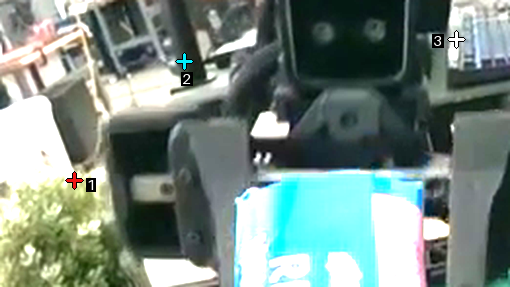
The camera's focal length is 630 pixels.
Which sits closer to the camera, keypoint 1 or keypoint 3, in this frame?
keypoint 1
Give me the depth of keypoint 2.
about 1134 millimetres
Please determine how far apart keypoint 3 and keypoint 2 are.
about 468 millimetres
